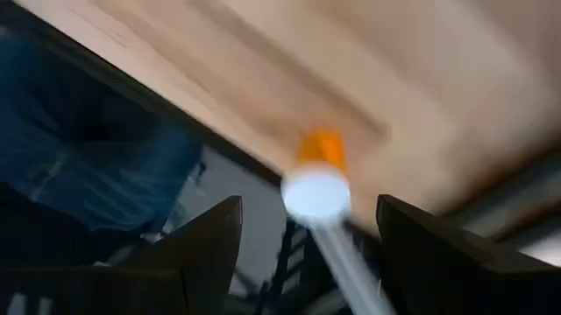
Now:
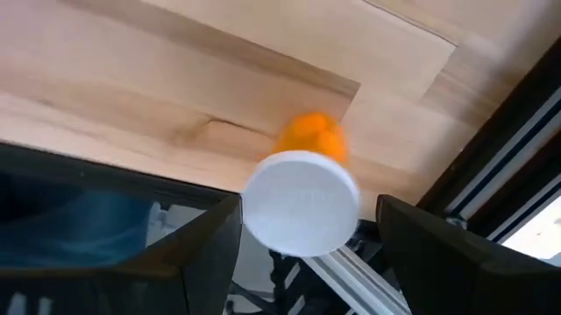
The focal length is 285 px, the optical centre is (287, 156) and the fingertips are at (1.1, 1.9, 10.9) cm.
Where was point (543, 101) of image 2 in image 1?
[521, 189]
